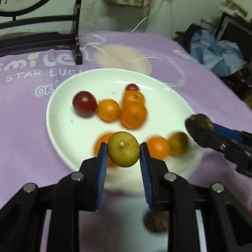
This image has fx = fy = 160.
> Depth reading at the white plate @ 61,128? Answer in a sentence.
The distance from the camera to the white plate @ 61,128 comes out to 8.5 inches.
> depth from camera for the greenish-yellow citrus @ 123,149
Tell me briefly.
The greenish-yellow citrus @ 123,149 is at a depth of 4.9 inches.
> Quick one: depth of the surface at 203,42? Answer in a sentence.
The distance between the lens and the surface at 203,42 is 38.5 inches.
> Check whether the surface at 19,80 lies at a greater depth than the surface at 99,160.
yes
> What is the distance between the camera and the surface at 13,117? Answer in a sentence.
The distance from the camera to the surface at 13,117 is 8.7 inches.
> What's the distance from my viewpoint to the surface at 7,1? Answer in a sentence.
The picture puts the surface at 7,1 at a depth of 8.1 inches.
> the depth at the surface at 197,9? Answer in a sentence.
Seen from the camera, the surface at 197,9 lies at a depth of 41.3 inches.
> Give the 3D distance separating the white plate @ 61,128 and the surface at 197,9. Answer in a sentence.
The actual distance between the white plate @ 61,128 and the surface at 197,9 is close to 60.2 inches.
